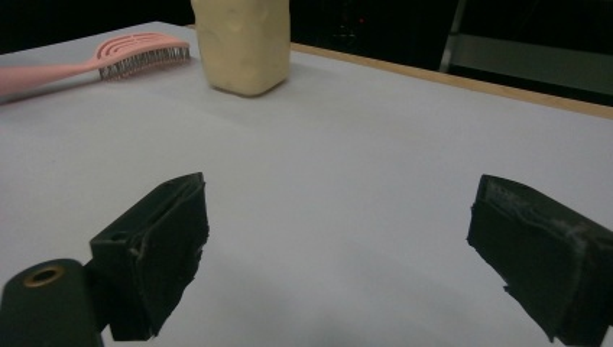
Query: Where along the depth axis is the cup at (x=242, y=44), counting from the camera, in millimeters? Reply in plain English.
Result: 311 millimetres or so.
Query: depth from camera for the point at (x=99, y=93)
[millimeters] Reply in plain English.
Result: 357 millimetres, roughly.
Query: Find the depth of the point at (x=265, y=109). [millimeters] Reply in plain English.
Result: Its depth is about 332 millimetres.
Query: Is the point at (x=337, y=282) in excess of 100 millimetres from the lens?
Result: Yes.
